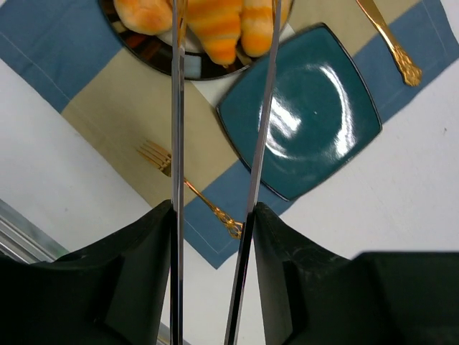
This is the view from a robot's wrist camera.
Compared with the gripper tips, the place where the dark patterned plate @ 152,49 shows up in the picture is higher.
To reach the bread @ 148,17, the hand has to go left.
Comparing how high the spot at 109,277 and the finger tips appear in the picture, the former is lower.
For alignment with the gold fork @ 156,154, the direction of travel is left.
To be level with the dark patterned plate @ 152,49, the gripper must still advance 9.2 inches.
